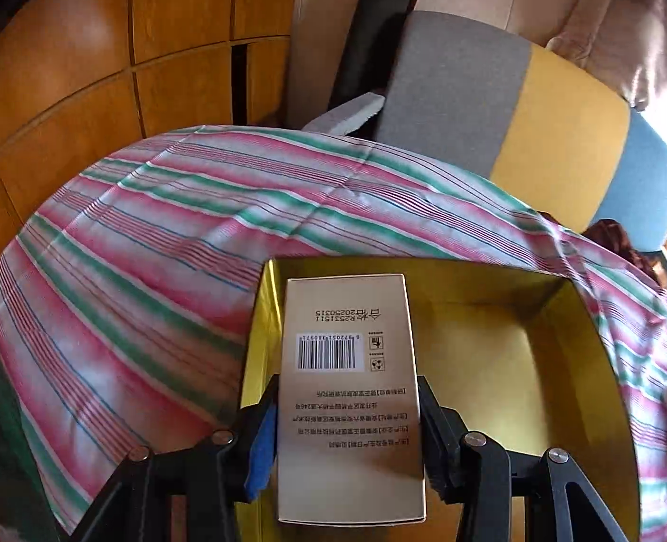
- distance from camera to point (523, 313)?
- 0.24 meters
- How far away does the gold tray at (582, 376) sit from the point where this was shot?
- 0.18 meters
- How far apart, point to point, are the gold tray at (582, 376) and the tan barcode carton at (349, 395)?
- 0.24 meters
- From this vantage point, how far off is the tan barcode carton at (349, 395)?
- 0.09 meters
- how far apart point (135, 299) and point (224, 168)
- 0.23 meters
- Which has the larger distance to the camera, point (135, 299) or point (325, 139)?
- point (325, 139)
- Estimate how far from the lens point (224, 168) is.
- 0.38 meters
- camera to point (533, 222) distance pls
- 0.34 meters
